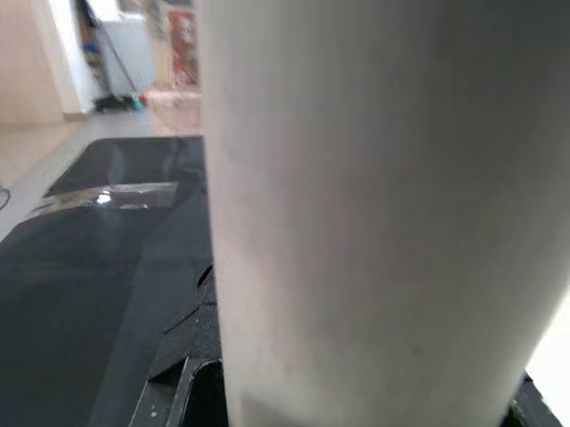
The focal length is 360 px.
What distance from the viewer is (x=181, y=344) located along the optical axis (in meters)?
0.067

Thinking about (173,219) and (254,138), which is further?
(173,219)

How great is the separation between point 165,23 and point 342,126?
991mm

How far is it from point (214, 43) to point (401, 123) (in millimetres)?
25

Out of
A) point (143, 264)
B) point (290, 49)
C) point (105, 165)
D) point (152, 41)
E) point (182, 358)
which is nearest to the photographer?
point (290, 49)

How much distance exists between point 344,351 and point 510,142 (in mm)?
35

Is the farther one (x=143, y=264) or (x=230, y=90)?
(x=143, y=264)

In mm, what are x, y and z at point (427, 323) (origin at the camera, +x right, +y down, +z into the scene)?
(19, 15, 49)

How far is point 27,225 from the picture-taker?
37.8 cm

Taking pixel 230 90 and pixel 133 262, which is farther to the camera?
pixel 133 262

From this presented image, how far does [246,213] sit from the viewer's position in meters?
0.050

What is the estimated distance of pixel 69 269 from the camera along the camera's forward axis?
12.56 inches

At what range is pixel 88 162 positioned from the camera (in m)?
0.523

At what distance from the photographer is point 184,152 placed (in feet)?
1.833

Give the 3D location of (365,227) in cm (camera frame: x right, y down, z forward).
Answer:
(1.0, 0.2, 4.5)

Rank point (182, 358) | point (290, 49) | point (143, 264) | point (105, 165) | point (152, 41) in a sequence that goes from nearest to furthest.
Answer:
1. point (290, 49)
2. point (182, 358)
3. point (143, 264)
4. point (105, 165)
5. point (152, 41)

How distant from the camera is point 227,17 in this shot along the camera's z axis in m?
0.042

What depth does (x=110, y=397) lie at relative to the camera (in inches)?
8.65

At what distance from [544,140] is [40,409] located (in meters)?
0.276

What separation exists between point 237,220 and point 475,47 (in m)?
0.035

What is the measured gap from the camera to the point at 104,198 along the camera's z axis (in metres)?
0.425

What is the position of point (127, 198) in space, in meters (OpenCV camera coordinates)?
(-0.190, -0.012, 0.425)

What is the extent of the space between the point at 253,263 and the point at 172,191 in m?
0.414
